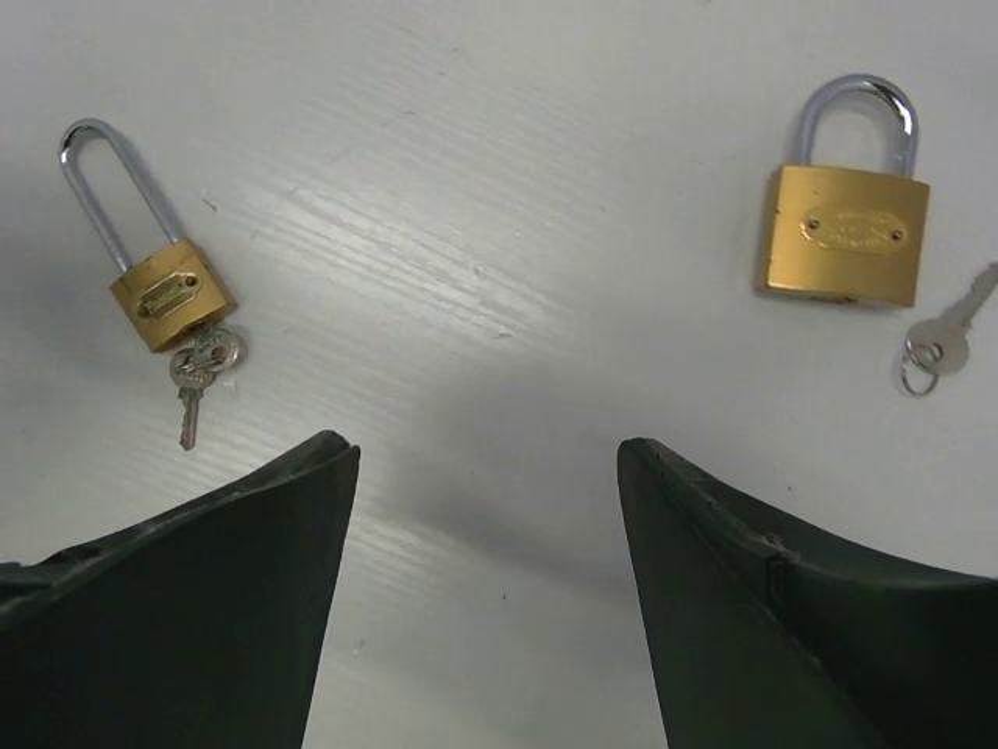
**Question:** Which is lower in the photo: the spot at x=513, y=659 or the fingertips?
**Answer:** the spot at x=513, y=659

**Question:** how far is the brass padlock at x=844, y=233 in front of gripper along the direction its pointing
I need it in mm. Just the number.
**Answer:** 73

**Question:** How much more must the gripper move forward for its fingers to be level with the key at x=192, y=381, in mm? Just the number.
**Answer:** 44

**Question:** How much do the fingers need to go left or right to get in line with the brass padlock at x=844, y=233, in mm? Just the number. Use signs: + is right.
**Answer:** 111

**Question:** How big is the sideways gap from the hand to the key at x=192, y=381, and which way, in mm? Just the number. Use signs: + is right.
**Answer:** -98

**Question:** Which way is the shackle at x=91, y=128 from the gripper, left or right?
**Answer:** left

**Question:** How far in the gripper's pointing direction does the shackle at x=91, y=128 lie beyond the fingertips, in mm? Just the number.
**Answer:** 109

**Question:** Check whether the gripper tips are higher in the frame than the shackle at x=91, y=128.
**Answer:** no

